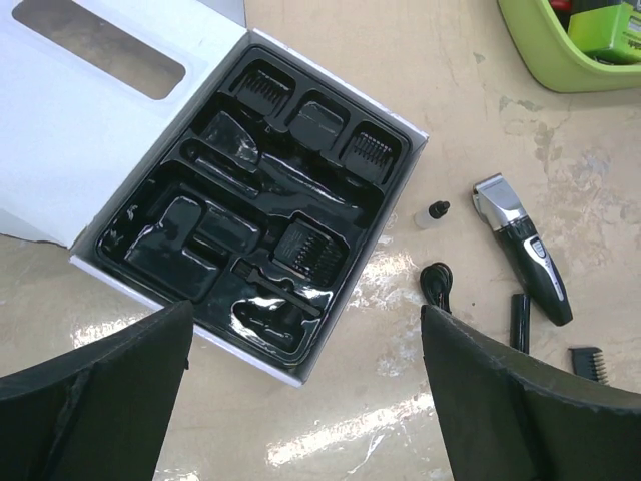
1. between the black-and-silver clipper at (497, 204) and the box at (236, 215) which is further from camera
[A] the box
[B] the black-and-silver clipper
B
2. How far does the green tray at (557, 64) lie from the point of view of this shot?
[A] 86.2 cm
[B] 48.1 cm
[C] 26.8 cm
B
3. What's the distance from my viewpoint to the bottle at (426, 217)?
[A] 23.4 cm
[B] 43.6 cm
B
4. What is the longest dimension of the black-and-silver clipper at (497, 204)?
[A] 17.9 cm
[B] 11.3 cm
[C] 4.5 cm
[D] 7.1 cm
A
